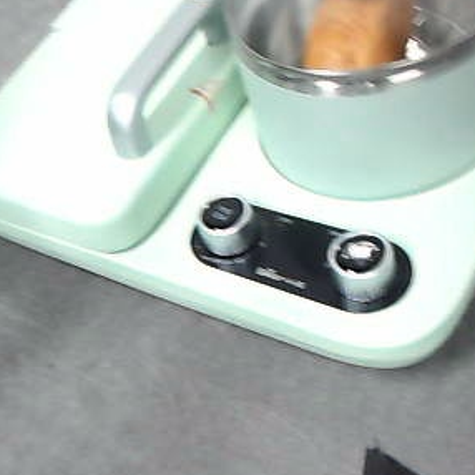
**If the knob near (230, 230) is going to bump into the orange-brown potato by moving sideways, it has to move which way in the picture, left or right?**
Right.

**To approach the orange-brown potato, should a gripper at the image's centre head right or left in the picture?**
Right.

